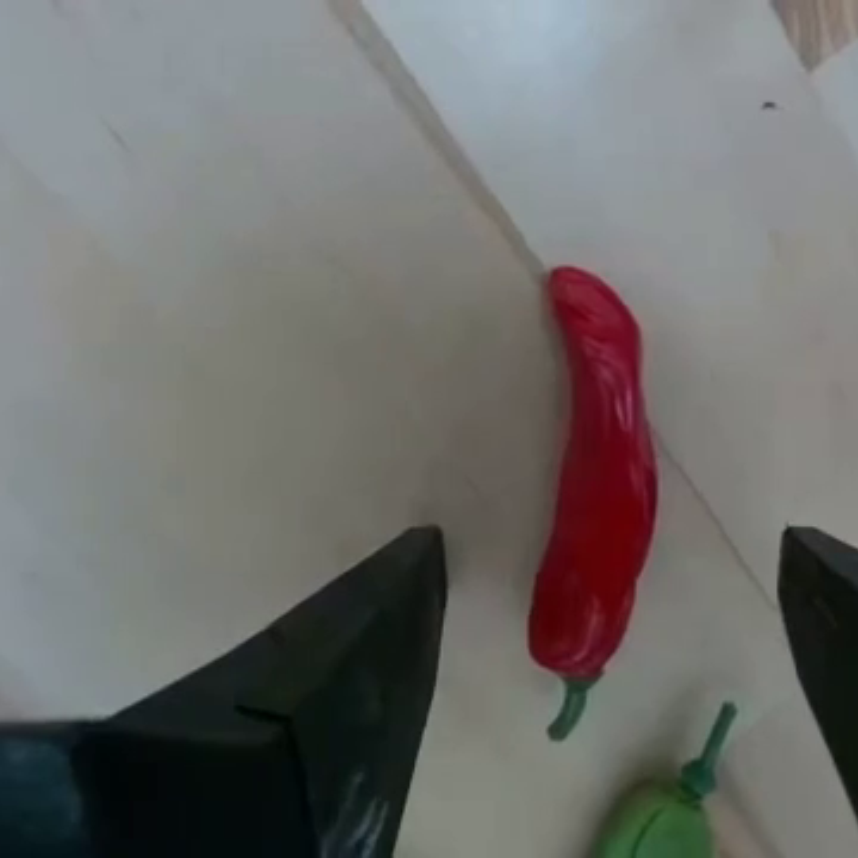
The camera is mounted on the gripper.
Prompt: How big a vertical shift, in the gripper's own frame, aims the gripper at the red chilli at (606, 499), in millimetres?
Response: Up: 13 mm

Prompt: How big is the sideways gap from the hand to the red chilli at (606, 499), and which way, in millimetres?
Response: Left: 2 mm

